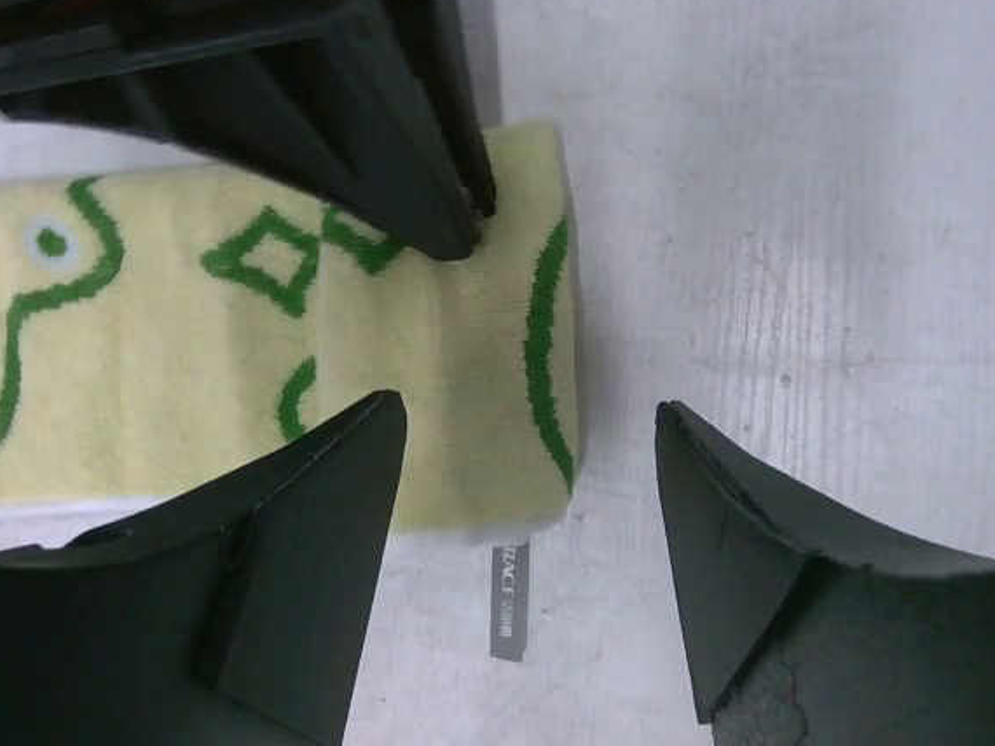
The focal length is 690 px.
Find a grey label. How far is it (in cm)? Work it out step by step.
Pixel: (508, 561)
Opposite edges: (509, 547), (509, 659)
Size in the image = 659 - 547 = 112 px
True size ≈ 4.2 cm
Depth = focal length · true size / size in the image = 690 · 4.2 / 112 = 25.9 cm
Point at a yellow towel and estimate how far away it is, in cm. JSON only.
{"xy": [194, 313], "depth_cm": 24.1}
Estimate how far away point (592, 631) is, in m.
0.240
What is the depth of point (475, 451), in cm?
21.6
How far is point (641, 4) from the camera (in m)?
0.219
